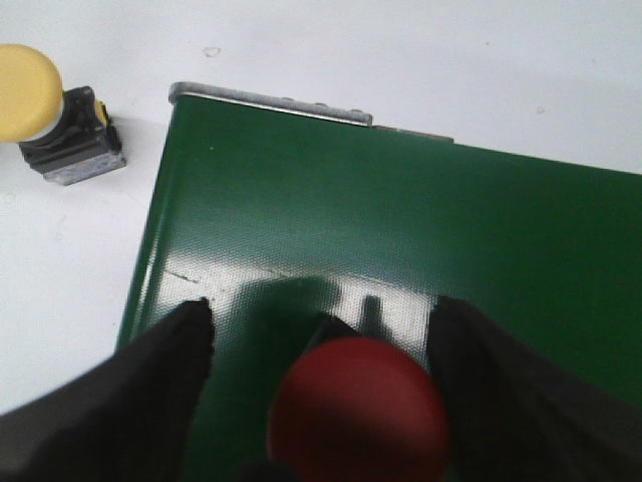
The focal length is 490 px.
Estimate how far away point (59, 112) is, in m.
0.193
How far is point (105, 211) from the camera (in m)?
0.252
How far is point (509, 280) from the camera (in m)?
0.185
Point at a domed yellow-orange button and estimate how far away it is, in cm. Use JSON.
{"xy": [30, 79], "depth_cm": 18.5}
